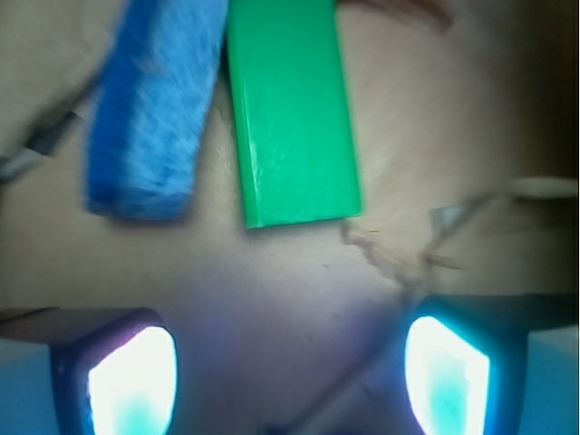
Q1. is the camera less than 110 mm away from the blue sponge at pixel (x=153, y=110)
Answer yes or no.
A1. Yes.

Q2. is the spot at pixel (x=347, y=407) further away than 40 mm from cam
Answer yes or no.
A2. Yes.

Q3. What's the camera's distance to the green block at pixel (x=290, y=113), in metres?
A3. It's 0.072 m away.

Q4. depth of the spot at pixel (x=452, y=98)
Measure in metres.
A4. That's 0.093 m.

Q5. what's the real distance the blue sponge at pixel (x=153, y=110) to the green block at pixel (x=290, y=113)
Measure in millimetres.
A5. I get 32 mm.

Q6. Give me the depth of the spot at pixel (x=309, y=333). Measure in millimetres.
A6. Around 82 mm.

